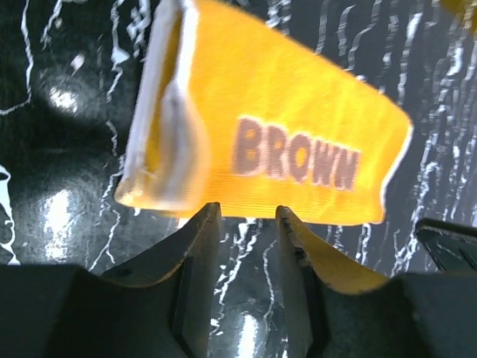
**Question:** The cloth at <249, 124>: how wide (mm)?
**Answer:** 119

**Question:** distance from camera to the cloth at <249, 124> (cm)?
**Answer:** 21

